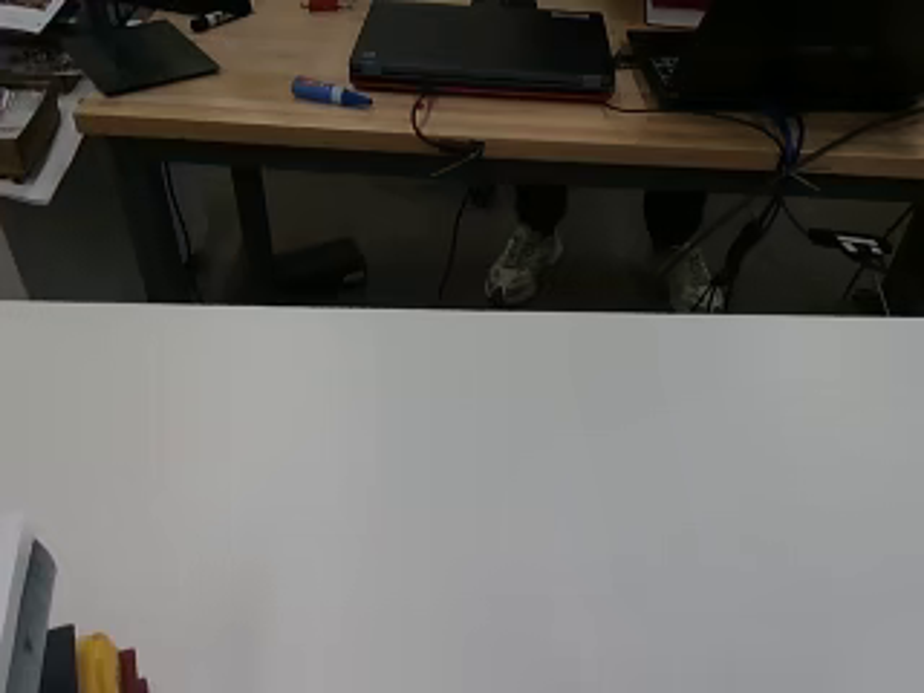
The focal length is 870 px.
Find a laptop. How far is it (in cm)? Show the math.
Location: (449, 50)
Edge pixels: (360, 42), (611, 56)
Apparent size = sqrt((611 - 360)^2 + (56 - 42)^2) = 251 px
Real size: about 35.4 cm
Depth = focal length * real size / apparent size = 870 * 35.4 / 251 = 122.7 cm
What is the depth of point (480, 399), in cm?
62.2
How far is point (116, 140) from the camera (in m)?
1.18
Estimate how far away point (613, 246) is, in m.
2.21
